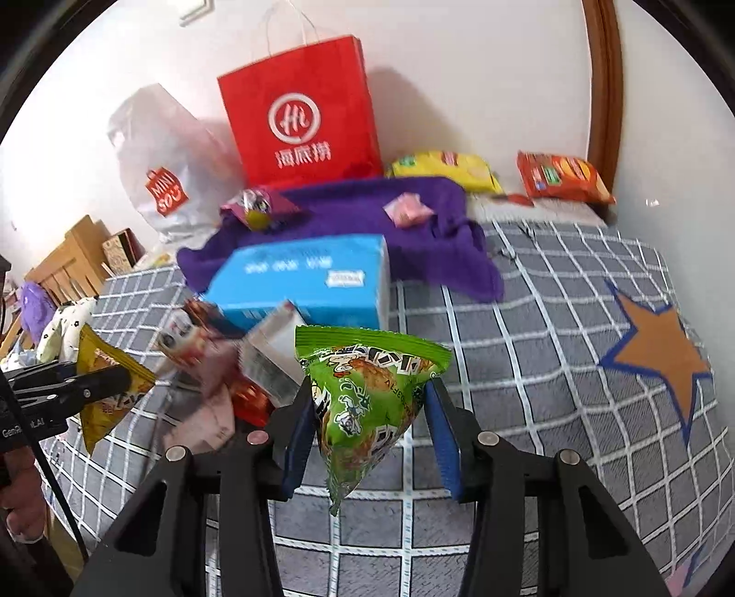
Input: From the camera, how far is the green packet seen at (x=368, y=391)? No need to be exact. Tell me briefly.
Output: Roughly 9 cm.
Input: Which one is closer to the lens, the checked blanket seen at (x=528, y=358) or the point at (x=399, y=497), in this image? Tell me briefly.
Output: Looks like the point at (x=399, y=497).
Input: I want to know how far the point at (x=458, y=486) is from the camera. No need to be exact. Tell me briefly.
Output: Estimated at 6 cm.
